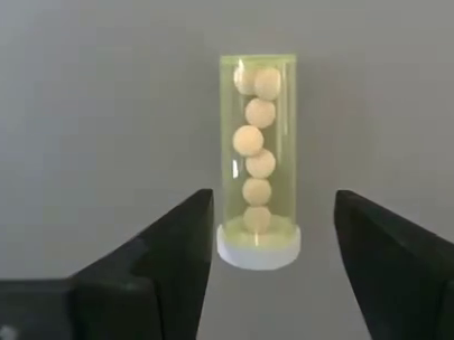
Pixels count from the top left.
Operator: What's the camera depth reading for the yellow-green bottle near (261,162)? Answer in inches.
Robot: Roughly 4.5 inches.
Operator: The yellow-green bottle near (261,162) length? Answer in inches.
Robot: Maybe 2.5 inches.
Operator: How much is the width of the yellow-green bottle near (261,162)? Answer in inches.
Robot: Close to 0.9 inches.
